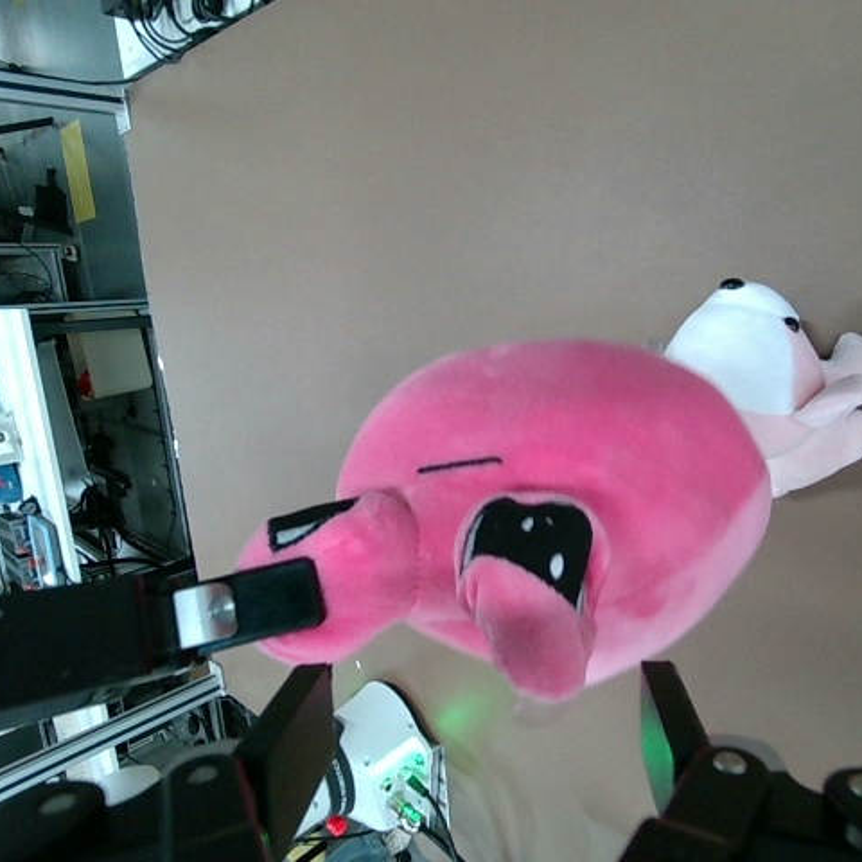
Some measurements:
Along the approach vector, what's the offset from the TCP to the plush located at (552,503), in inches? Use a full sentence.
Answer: To be level with the plush located at (552,503), the gripper must still advance 0.8 in.
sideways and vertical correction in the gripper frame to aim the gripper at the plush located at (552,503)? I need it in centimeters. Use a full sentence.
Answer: To line the gripper up with the plush located at (552,503) in its own frame, it should move 1.7 cm to the right and 4.0 cm up.
